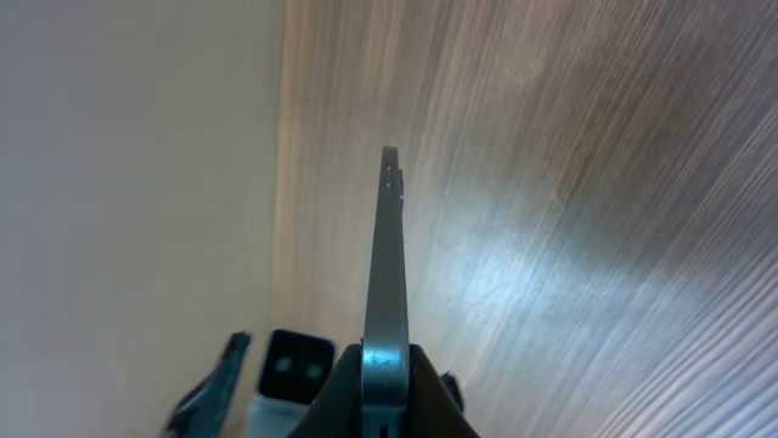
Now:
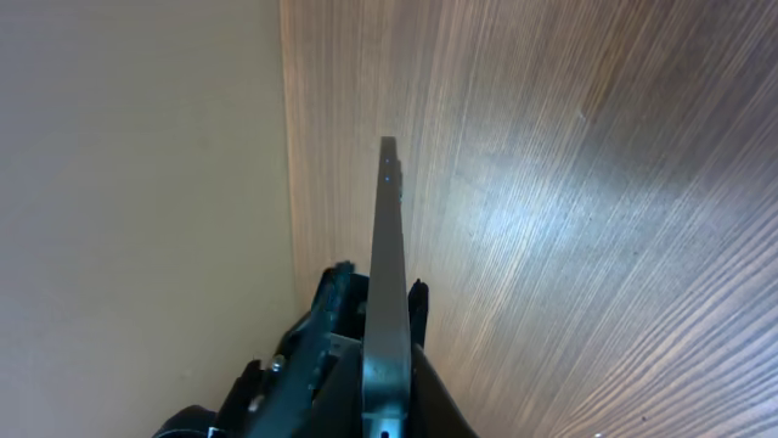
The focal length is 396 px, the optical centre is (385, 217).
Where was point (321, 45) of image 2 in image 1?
[318, 109]
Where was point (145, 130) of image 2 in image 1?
[137, 176]
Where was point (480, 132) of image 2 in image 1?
[462, 204]
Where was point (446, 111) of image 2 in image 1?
[431, 182]
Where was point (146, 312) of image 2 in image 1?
[110, 358]
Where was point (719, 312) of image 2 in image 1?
[683, 396]
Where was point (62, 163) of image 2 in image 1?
[49, 203]
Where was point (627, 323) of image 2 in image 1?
[598, 401]
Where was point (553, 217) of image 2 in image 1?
[528, 290]
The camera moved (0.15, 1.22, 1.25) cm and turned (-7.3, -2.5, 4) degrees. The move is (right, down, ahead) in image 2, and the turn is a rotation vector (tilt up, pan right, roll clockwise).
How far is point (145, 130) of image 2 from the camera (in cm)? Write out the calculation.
In image 1: (137, 176)
Lens distortion: small
With the camera's turn undone = (137, 176) rotated by (7.3, 2.5, -4) degrees = (152, 143)
Disparity in y = 143 − 130 = 13 px
Pixels from centre = 143 − 217 = -74 px
Depth = (focal length × move down − pixels from centre × move ahead) / disparity = (396 × 1.22 − (-74) × 1.25) / 13 = (483.12 − (-92.5)) / 13 = 575.62 / 13 = 44.3 cm
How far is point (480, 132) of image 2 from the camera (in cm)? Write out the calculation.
In image 1: (462, 204)
Lens distortion: small
With the camera's turn undone = (462, 204) rotated by (7.3, 2.5, -4) degrees = (478, 147)
Disparity in y = 147 − 132 = 15 px
Pixels from centre = 147 − 217 = -70 px
Depth = (focal length × move down − pixels from centre × move ahead) / disparity = (396 × 1.22 − (-70) × 1.25) / 15 = (483.12 − (-87.5)) / 15 = 570.62 / 15 = 38.0 cm
